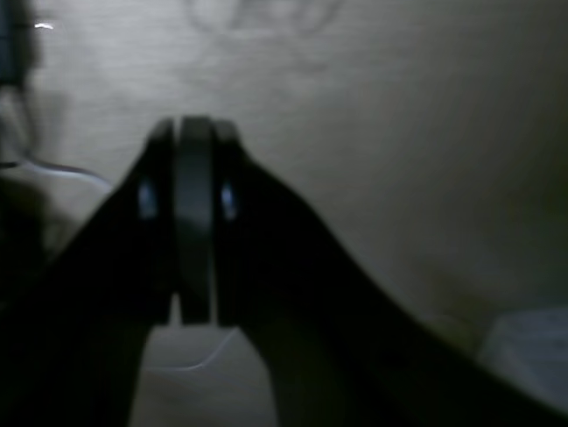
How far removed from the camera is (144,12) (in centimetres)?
57.8

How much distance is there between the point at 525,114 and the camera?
0.839m

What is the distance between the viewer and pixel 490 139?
86.1 cm

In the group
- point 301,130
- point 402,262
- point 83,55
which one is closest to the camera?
point 83,55

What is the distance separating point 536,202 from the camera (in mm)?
979

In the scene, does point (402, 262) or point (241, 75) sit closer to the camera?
point (241, 75)

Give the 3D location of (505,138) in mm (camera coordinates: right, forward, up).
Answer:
(361, 864, 127)

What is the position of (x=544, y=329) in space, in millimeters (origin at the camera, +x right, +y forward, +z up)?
(544, 1147, -243)

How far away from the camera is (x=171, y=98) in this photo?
0.660 metres

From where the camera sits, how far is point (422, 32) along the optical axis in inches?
27.78

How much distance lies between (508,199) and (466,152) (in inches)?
6.32

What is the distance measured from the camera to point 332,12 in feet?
2.135

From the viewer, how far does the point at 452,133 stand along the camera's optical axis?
0.836 meters

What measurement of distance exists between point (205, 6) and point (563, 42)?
53.1 centimetres

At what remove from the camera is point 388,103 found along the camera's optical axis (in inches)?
30.16

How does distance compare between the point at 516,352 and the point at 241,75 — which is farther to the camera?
the point at 516,352

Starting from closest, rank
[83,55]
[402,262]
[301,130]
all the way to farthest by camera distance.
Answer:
1. [83,55]
2. [301,130]
3. [402,262]

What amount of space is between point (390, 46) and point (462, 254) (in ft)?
1.636

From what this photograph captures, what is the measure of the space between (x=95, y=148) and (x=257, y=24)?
0.957 feet

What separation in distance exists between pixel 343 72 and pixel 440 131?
21.4 centimetres

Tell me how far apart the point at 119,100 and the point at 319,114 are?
0.985 ft

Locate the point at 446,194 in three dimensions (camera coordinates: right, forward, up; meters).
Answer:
(0.283, 0.917, 0.037)

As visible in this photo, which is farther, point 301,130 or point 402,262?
point 402,262
